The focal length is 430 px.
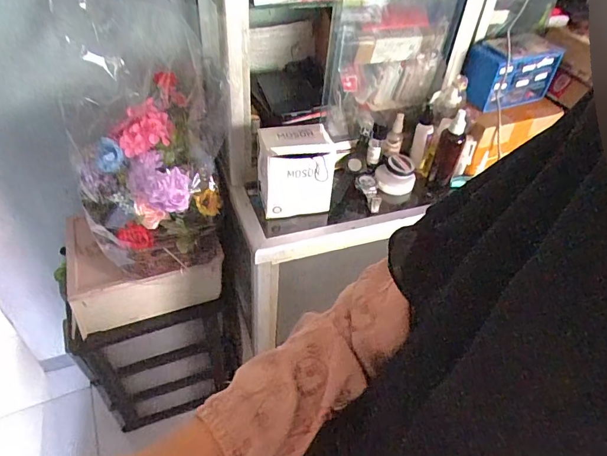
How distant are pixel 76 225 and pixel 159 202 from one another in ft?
1.367

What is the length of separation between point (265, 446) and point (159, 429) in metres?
1.243

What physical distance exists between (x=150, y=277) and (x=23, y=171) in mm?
387

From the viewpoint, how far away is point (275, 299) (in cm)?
85.6

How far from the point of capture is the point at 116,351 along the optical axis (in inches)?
41.78

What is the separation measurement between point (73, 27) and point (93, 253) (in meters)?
0.466

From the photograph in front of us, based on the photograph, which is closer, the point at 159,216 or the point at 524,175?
the point at 524,175

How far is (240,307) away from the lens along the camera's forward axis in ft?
3.827

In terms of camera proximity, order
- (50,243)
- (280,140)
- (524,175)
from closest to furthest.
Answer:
(524,175)
(280,140)
(50,243)

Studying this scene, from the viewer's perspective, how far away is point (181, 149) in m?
0.857

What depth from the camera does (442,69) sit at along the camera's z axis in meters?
0.878

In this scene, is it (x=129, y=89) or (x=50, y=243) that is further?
(x=50, y=243)

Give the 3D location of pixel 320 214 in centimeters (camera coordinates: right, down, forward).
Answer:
(3.3, -2.6, 84.1)

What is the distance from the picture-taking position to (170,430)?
1433 mm

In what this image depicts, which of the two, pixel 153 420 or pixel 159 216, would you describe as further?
pixel 153 420

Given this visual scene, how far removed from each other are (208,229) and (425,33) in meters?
0.574

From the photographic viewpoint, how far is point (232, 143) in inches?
31.11

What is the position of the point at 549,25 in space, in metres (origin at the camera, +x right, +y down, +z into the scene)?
(0.543, -0.448, 0.956)

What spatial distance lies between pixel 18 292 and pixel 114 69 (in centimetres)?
73.4

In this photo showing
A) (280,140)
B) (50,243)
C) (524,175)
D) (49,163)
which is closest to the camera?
(524,175)

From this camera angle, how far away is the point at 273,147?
71.3 centimetres

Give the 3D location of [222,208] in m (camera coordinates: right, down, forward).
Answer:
(-0.168, -0.040, 0.897)

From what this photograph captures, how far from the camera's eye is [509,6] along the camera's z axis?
86.5cm
